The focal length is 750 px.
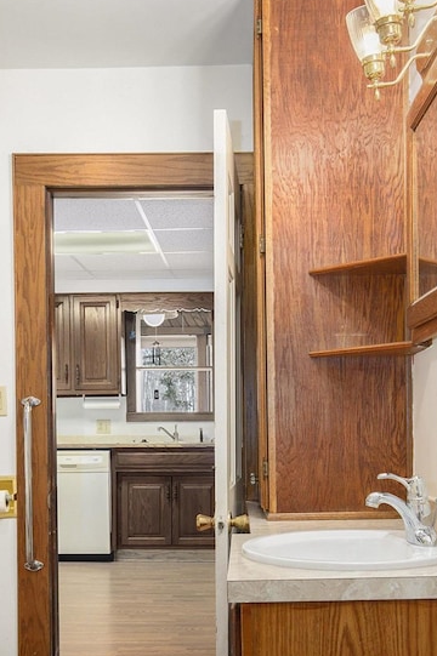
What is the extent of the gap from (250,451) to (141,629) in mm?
1550

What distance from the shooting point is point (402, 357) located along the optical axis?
229 centimetres

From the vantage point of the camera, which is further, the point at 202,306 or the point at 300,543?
the point at 202,306

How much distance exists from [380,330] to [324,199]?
0.43m

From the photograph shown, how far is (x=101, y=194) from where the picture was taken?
3.09 meters

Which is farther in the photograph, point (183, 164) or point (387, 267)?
point (183, 164)

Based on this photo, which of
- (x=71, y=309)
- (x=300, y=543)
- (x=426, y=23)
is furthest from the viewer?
(x=71, y=309)

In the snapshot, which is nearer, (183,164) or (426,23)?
(426,23)

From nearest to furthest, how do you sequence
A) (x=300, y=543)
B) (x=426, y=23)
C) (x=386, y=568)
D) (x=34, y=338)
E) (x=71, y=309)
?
(x=386, y=568)
(x=300, y=543)
(x=426, y=23)
(x=34, y=338)
(x=71, y=309)

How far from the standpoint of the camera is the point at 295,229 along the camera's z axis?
233 centimetres

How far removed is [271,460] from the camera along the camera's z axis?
2.26 meters

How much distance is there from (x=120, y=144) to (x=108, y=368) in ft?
11.4

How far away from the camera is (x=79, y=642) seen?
11.7ft

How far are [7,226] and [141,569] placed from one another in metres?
3.32

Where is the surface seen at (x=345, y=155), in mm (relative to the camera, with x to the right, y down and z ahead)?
(385, -513, 2340)

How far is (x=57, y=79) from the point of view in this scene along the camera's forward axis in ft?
10.1

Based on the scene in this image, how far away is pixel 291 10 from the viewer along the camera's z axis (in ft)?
7.94

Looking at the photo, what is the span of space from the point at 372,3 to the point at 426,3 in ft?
1.82

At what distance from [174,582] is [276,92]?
3618mm

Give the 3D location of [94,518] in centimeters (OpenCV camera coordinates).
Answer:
(-99, 152, 584)

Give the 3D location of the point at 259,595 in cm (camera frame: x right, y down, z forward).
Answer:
(7, 48, 128)

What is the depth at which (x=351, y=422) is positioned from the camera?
7.45 ft

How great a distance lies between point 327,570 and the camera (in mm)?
1331
